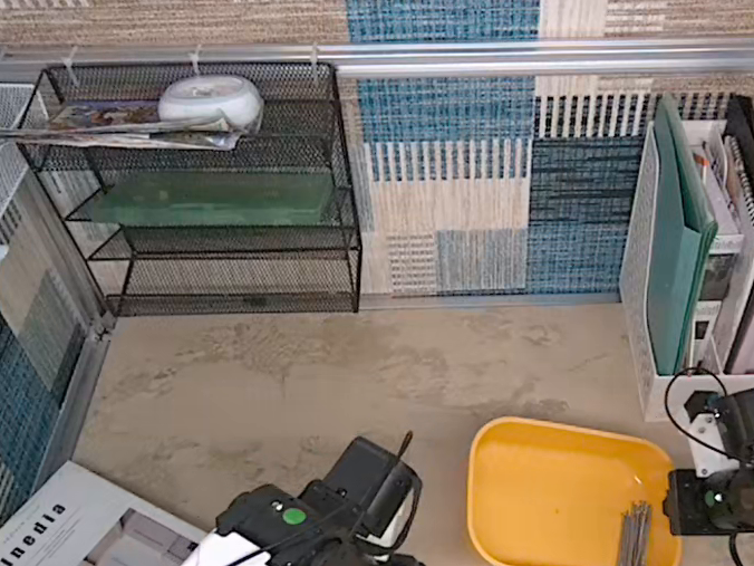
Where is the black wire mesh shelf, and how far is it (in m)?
(181, 188), 1.072 m
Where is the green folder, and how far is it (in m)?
(684, 223), 0.868 m
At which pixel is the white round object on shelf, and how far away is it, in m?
(235, 103), 0.897 m
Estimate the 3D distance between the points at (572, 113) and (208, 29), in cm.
43.4
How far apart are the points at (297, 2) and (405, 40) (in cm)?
12.4
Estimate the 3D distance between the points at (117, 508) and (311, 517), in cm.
49.2
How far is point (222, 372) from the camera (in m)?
1.155
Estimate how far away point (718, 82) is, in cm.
101.7
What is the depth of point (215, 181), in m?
1.094
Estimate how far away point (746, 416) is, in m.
0.762
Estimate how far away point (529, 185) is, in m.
1.126
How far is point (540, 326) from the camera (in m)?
1.200
